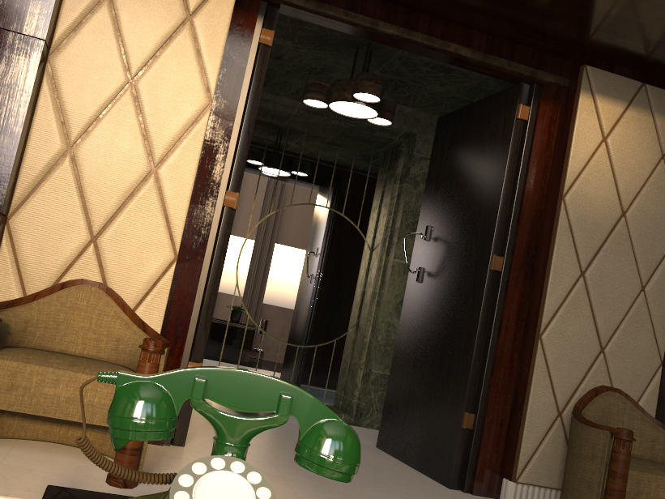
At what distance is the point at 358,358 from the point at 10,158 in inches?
108

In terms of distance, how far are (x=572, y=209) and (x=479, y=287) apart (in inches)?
19.8

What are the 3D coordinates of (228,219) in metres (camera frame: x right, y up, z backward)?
(-0.41, 0.12, -2.82)

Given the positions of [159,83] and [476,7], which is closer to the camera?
[159,83]

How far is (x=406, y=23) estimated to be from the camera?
9.91 ft

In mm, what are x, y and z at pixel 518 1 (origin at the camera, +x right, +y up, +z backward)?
(717, 957, -2785)

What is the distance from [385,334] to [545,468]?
5.45 feet

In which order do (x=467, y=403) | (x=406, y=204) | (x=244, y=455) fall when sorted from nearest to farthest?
(x=244, y=455)
(x=467, y=403)
(x=406, y=204)

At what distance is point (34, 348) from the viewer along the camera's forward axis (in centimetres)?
229

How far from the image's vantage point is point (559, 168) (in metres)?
3.11

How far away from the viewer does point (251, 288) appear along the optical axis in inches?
181

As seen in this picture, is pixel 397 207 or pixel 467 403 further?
pixel 397 207

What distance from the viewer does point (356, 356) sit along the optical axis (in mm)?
4634

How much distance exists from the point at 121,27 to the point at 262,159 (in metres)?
2.11

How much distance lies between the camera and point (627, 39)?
9.61 ft

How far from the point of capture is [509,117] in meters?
3.23

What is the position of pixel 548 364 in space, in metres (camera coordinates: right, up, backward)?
(0.88, -0.47, -2.98)

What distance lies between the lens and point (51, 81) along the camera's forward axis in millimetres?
2502

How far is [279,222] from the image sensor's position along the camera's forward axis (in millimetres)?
4656

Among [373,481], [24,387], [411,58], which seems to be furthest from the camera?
[411,58]

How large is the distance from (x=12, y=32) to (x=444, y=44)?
169 cm

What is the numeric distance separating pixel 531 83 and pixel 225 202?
4.82 feet

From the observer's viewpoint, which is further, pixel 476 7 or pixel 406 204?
pixel 406 204
